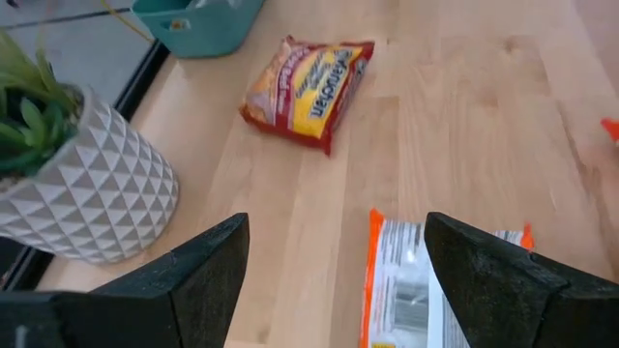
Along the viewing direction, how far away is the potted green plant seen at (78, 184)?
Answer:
approximately 22.2 centimetres
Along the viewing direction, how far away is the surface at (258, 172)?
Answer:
approximately 32.0 centimetres
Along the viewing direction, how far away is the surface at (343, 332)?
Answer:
approximately 22.5 centimetres
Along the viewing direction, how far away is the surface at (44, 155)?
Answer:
approximately 20.8 centimetres
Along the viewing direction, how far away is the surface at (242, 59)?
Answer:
approximately 42.9 centimetres
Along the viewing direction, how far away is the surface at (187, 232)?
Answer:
approximately 30.2 centimetres
